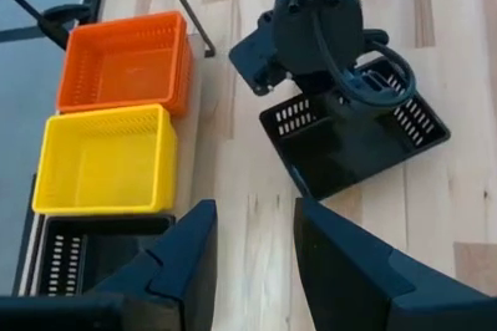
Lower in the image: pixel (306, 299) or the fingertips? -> pixel (306, 299)
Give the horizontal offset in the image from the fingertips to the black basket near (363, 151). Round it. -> 16 cm right
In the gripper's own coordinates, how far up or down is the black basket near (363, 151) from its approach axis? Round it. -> 11 cm down
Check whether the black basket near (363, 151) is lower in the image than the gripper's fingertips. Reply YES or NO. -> NO
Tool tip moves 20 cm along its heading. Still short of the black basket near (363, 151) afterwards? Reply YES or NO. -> YES
